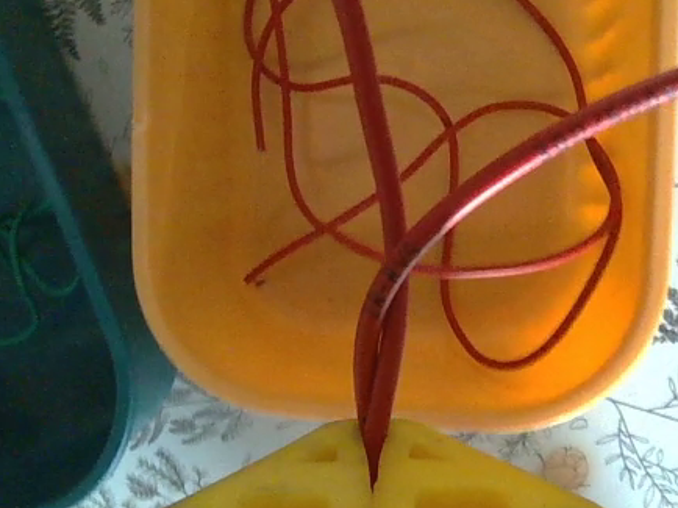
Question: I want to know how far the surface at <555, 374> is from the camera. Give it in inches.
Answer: I'd estimate 7.5 in.

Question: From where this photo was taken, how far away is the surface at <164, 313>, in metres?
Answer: Somewhere near 0.201 m.

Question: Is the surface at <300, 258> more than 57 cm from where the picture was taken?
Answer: No

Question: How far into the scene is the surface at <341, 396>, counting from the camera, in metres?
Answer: About 0.198 m from the camera.

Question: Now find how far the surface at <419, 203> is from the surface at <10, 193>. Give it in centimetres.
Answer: The distance is about 18.2 cm.

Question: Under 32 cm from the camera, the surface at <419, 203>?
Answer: Yes

